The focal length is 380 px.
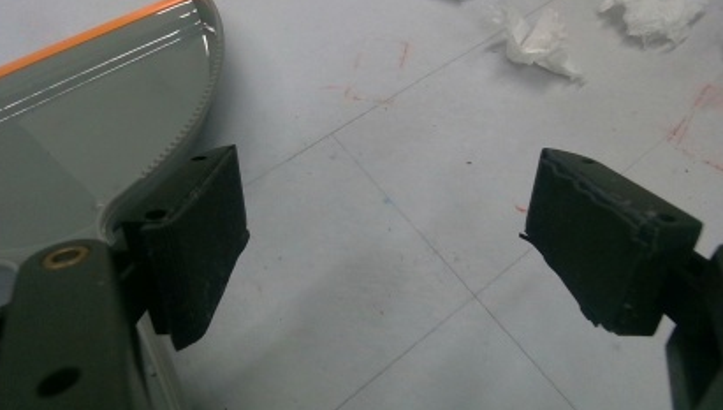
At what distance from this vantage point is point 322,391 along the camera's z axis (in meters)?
0.127

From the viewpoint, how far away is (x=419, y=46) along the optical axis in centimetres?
19.8

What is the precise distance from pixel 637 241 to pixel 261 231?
125 mm

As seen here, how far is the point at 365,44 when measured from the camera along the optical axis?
201 mm

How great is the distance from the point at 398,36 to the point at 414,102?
0.154ft

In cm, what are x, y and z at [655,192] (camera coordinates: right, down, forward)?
(11.8, -0.5, 15.1)

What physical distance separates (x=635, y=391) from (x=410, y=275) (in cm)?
8.0

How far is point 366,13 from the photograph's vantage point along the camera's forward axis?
212mm

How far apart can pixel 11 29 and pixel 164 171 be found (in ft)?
0.556

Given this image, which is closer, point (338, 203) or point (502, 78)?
point (338, 203)

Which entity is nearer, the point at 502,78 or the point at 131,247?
the point at 131,247

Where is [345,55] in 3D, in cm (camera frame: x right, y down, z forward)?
(-0.8, -7.7, 19.8)

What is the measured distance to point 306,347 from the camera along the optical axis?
0.439ft

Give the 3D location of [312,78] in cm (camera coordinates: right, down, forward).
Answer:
(-2.5, -6.4, 19.2)

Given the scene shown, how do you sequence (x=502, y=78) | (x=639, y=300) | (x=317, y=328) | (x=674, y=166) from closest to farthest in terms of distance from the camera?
(x=639, y=300) → (x=317, y=328) → (x=674, y=166) → (x=502, y=78)

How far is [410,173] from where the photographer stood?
0.536 feet

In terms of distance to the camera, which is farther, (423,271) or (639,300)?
(423,271)

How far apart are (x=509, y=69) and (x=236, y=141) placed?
0.446 feet

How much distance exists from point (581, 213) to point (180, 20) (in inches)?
8.78

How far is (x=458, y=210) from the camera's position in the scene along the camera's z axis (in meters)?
0.154

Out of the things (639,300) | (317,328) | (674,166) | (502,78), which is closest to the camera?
(639,300)

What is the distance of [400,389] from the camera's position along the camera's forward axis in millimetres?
126

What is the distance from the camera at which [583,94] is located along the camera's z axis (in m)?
0.177
